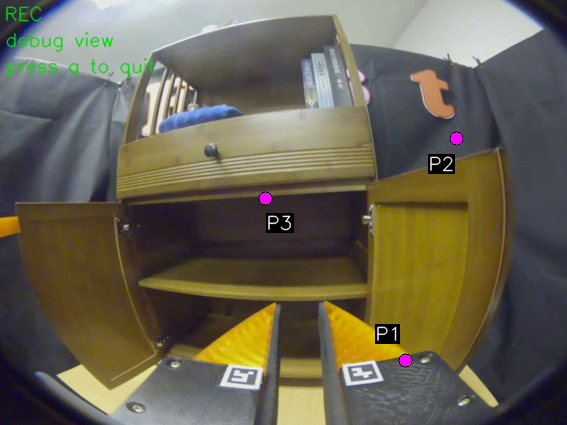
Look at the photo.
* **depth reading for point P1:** 0.06m
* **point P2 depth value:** 0.63m
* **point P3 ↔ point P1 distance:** 0.63m
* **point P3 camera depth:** 0.68m
